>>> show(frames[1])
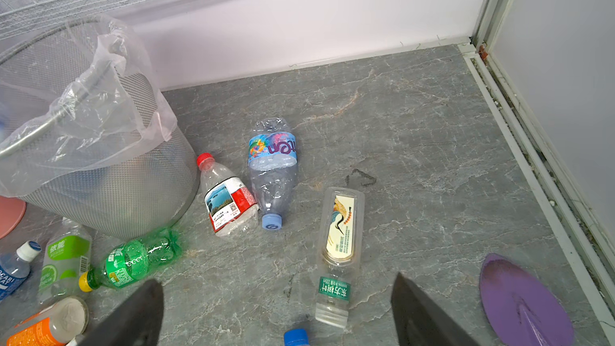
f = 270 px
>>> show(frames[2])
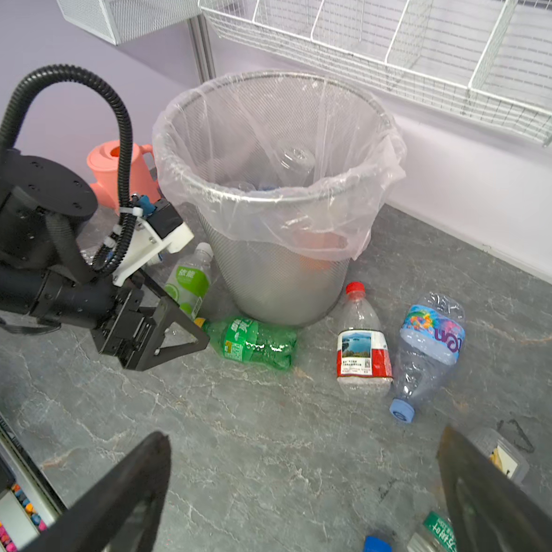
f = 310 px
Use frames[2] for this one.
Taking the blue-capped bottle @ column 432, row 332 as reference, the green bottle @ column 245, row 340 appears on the left side in the photo.
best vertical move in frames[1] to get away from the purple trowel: up
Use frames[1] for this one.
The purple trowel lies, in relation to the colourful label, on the right side of it in the image.
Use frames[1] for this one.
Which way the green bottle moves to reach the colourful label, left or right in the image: right.
